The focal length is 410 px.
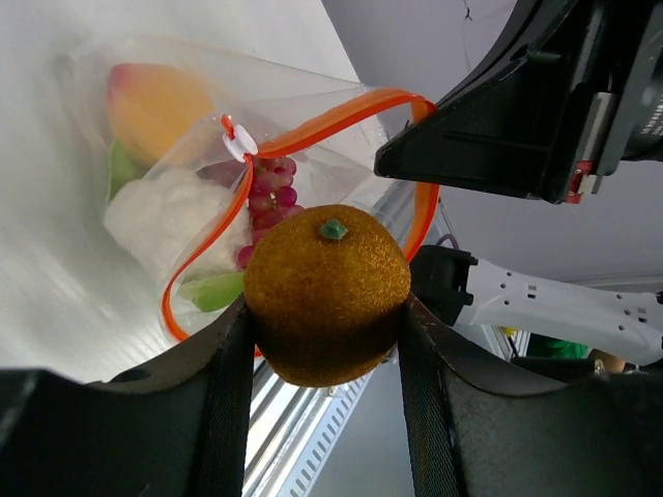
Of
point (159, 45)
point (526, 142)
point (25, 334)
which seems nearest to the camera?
point (526, 142)

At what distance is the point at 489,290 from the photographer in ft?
1.356

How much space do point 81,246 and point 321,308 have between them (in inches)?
10.06

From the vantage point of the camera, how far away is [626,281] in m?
0.669

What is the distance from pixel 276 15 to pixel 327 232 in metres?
0.469

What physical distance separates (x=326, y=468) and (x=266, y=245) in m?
0.408

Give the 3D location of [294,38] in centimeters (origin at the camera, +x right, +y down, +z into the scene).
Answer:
(-4.7, -26.4, 51.2)

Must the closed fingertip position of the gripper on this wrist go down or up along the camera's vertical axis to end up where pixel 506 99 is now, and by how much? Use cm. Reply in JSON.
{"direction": "up", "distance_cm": 8.2}

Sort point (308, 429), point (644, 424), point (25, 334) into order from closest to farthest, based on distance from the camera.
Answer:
point (644, 424), point (25, 334), point (308, 429)

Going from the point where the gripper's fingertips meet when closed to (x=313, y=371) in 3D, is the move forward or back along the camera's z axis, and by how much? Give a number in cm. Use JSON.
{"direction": "back", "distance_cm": 2.4}

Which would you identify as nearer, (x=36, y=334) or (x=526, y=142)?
(x=526, y=142)

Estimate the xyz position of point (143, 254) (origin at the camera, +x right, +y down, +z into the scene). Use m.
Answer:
(-0.129, 0.005, 0.277)

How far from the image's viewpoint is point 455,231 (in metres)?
0.774

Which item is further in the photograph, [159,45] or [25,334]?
[159,45]

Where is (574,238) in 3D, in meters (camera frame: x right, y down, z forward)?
(0.410, -0.013, 0.673)

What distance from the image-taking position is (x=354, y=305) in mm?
120

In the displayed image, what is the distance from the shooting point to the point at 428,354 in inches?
4.03

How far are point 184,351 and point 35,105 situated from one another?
292 mm

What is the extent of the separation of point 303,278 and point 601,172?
14.3 centimetres

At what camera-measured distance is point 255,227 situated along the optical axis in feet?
0.906

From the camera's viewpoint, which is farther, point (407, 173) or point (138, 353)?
point (138, 353)

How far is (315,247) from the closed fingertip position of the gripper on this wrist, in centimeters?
3.4

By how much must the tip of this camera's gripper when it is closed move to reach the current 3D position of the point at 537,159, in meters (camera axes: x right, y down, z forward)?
(0.097, -0.058, 0.036)

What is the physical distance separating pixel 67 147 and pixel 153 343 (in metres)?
0.163

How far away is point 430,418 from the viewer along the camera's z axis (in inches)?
4.01

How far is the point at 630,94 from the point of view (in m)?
0.161

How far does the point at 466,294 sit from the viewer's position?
40.9cm
